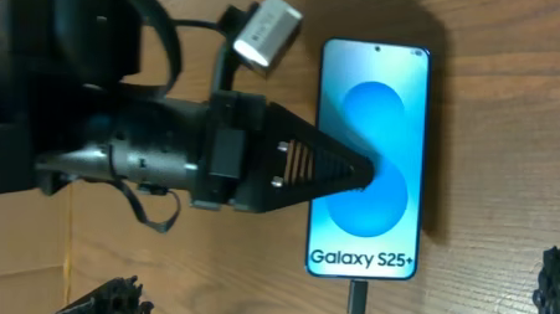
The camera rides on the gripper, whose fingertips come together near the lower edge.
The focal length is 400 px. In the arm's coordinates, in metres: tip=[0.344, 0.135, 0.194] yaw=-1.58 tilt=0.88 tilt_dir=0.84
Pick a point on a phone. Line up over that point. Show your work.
Phone: pixel (363, 241)
Spot straight below the gripper: (546, 238)
Offset right in the image ≈ -0.092 m
Offset up in the image ≈ -0.004 m
Image right, in the arm's axes = (cos(yaw), sin(yaw)) = (cos(-1.58), sin(-1.58)) = (-0.009, -1.000)
Image up, in the arm's axes = (-sin(yaw), cos(yaw)) = (1.000, -0.009)
Move = offset right × image right + offset up × image up = -0.092 × (-0.009, -1.000) + (-0.004) × (1.000, -0.009) = (-0.003, 0.092) m
Target = tip + move = (0.344, 0.135) + (-0.003, 0.092) = (0.341, 0.227) m
Distance to move = √((-0.003)² + 0.092²) = 0.092 m
Lined up before moving (within 0.02 m)? 0.092 ≥ 0.02, so no
